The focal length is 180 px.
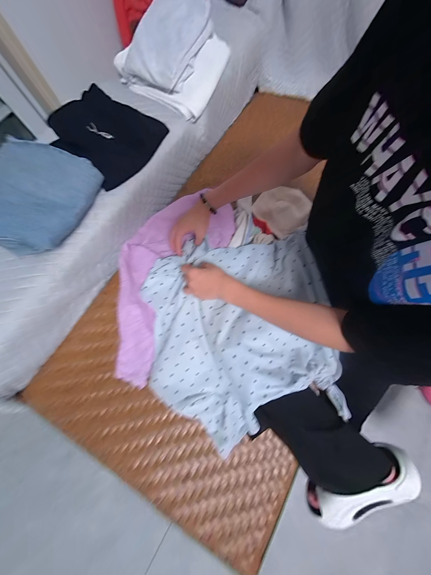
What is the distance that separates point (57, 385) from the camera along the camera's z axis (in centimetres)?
47.7

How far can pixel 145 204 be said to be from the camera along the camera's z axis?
540mm

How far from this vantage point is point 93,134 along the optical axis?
44.7cm

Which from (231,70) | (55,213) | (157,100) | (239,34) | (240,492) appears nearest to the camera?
(55,213)

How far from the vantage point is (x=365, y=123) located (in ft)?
0.717

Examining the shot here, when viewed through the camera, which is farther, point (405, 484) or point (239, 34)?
point (239, 34)

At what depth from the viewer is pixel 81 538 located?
748 mm

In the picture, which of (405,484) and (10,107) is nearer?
(405,484)

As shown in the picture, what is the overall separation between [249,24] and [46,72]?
1.240m

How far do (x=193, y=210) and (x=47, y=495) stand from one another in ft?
4.241

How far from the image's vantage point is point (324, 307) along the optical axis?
0.964 ft

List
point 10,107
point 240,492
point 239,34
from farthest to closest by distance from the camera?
point 10,107, point 239,34, point 240,492

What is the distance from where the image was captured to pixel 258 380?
38.5 cm

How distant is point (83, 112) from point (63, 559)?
1.562 meters

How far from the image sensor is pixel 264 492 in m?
0.433

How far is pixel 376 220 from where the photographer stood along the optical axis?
238 millimetres

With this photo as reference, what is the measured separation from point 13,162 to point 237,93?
0.714 m

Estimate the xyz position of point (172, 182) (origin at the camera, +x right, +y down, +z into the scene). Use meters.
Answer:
(-0.139, -0.337, 0.590)

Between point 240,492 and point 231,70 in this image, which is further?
point 231,70

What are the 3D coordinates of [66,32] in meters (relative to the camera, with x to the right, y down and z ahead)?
(-0.819, -1.400, 1.008)

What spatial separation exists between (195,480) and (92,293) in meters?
0.541

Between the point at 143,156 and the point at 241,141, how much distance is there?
423 millimetres

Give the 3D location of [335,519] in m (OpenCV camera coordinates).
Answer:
(0.285, 0.548, 0.434)
